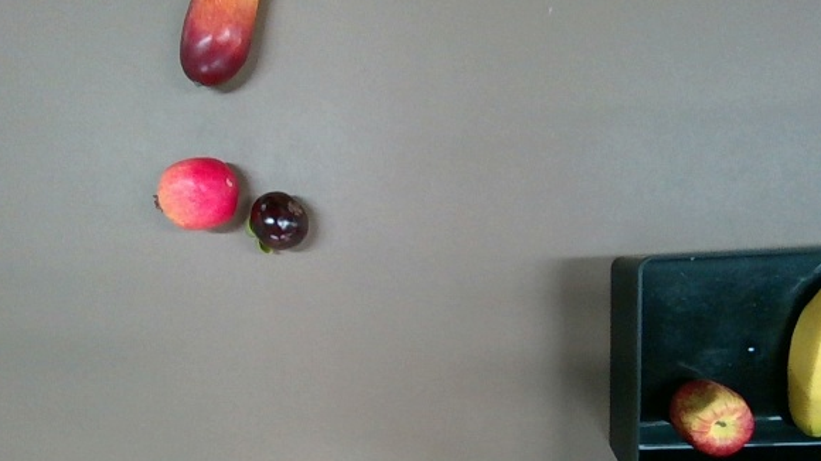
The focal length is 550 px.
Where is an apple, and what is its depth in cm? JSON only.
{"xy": [711, 416], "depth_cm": 54.2}
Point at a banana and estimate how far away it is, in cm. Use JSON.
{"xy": [816, 358], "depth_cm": 55.4}
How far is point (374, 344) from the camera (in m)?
0.622
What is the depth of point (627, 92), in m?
0.564
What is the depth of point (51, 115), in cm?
60.3
